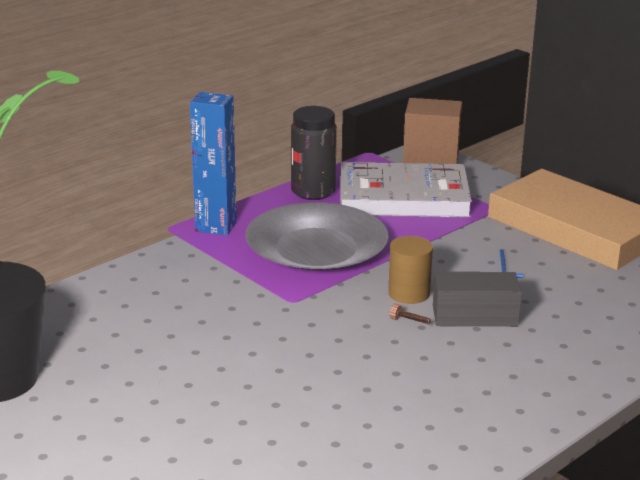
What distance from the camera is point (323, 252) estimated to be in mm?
1598

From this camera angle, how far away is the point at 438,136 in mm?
1804

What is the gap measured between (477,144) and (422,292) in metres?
2.335

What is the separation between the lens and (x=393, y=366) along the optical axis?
1377mm

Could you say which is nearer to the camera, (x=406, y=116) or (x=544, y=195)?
(x=544, y=195)

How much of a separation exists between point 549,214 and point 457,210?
13.2cm

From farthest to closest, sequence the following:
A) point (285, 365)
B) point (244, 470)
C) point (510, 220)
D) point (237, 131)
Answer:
point (237, 131)
point (510, 220)
point (285, 365)
point (244, 470)

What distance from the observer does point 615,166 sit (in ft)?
6.698

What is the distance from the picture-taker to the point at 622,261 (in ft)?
5.178

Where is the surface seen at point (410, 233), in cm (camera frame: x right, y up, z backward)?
(12.2, 0.9, -165.6)

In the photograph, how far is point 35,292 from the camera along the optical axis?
4.232 ft

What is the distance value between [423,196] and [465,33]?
3.124 meters

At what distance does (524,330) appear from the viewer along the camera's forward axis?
4.746 ft

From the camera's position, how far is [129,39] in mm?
4608

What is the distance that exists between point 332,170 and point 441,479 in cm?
63.1

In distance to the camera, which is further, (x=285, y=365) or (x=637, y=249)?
(x=637, y=249)

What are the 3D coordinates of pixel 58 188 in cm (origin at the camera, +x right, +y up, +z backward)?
(-74.0, 14.6, -347.0)
